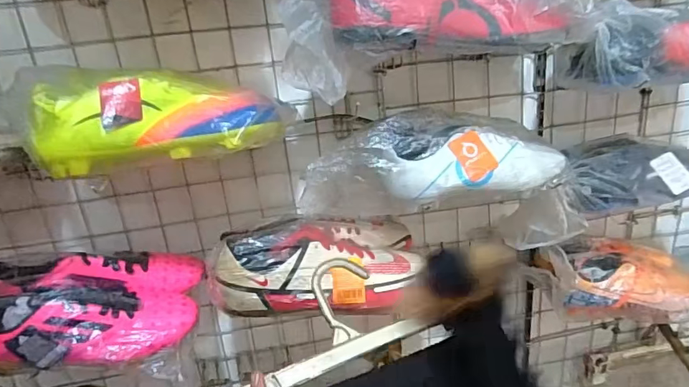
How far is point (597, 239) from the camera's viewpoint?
738mm

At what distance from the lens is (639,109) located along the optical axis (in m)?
0.762

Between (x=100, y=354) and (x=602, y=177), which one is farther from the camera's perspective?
(x=602, y=177)

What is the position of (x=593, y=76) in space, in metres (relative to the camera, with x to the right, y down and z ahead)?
(0.323, -0.152, 0.596)

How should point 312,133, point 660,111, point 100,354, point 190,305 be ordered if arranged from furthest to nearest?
1. point 660,111
2. point 312,133
3. point 190,305
4. point 100,354

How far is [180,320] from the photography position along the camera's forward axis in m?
0.580

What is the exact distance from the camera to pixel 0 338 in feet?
1.707

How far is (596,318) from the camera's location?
0.895 m

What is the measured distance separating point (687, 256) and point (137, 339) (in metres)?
0.954

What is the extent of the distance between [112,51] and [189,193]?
0.692 ft

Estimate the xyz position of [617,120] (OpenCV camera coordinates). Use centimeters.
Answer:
(45.1, -12.1, 75.8)

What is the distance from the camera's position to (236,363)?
79.3cm

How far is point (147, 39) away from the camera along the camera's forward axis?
62.2 cm

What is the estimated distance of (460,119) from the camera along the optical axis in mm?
625

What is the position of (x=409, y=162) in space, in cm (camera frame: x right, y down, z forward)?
(7.9, -3.8, 56.0)

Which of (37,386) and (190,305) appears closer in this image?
(190,305)

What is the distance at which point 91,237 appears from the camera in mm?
680

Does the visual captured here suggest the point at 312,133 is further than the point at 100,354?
Yes

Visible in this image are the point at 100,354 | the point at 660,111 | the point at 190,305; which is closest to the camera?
the point at 100,354

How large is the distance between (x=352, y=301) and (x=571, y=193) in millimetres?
349

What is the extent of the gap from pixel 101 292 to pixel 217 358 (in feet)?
0.957

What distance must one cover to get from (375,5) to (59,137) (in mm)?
346
